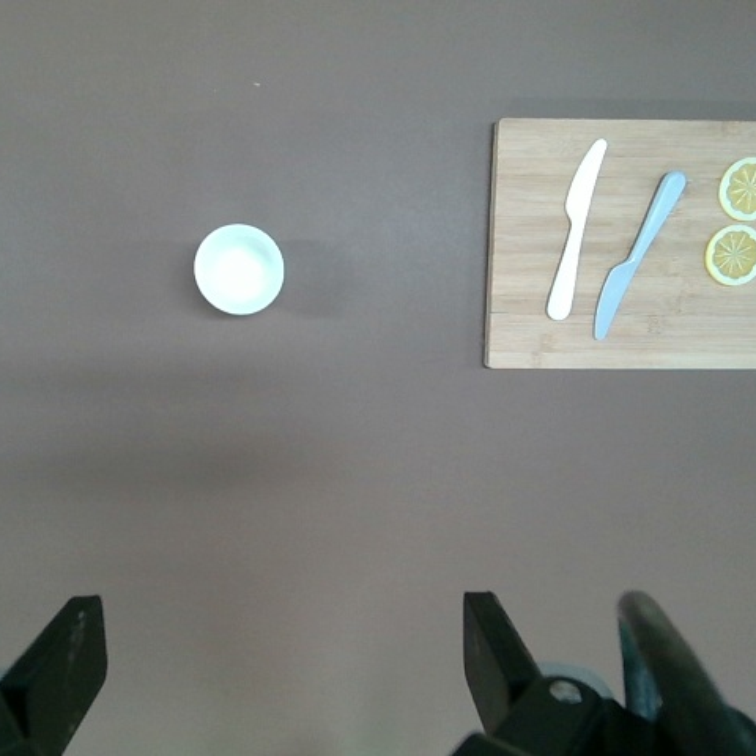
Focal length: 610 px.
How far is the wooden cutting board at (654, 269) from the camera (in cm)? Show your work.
Physical size ~ 23.6 cm
Opposite edges: (653, 368), (656, 122)
Apparent size = sqrt((656 - 653)**2 + (368 - 122)**2) = 246 px
Distance from the camera = focal length * physical size / apparent size = 610 * 23.6 / 246 = 58.5 cm
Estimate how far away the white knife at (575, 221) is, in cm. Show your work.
Physical size ~ 16.8 cm
Opposite edges: (554, 319), (593, 144)
Apparent size = sqrt((593 - 554)**2 + (319 - 144)**2) = 179 px
Distance from the camera = focal length * physical size / apparent size = 610 * 16.8 / 179 = 57.3 cm
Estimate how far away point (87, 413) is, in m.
0.62
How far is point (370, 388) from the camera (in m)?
0.62
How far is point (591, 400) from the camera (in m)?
0.62
